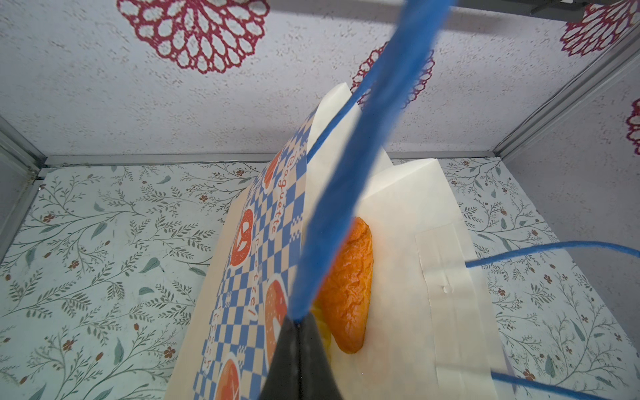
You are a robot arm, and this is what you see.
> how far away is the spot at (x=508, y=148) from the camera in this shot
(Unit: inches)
26 in.
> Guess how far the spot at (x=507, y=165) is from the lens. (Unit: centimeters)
That's 68 cm.
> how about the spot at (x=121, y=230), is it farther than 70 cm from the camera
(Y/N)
N
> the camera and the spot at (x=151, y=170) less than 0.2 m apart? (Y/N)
N
